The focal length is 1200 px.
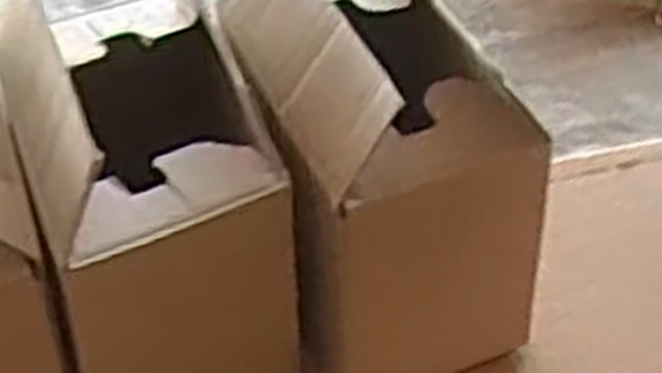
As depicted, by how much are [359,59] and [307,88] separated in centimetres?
3.9

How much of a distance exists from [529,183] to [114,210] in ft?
0.751

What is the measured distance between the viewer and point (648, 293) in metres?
0.787

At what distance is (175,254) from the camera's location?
0.616 meters

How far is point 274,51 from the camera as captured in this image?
2.302 ft

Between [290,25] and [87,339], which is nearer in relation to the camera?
[87,339]

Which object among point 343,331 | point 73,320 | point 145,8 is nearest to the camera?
point 73,320

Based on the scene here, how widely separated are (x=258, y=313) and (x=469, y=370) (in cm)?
15.1

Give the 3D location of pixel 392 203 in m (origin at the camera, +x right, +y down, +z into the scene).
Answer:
(0.032, 0.009, 0.630)

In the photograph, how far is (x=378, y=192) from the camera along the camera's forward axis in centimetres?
63.9

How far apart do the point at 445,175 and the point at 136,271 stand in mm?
174

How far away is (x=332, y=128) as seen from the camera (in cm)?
63.0

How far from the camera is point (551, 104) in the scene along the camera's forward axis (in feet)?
7.928

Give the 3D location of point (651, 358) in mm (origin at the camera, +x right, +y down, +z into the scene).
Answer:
(203, 108, 746)

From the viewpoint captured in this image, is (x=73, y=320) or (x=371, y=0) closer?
(x=73, y=320)

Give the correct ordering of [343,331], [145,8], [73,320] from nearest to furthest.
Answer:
1. [73,320]
2. [343,331]
3. [145,8]

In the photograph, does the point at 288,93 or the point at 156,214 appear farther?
the point at 288,93

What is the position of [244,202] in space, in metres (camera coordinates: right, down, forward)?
(-0.045, 0.008, 0.624)

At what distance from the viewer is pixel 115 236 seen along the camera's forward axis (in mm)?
604

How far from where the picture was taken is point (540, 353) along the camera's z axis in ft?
2.436

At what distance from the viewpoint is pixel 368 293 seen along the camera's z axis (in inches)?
26.00

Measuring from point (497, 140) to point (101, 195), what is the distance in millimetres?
216
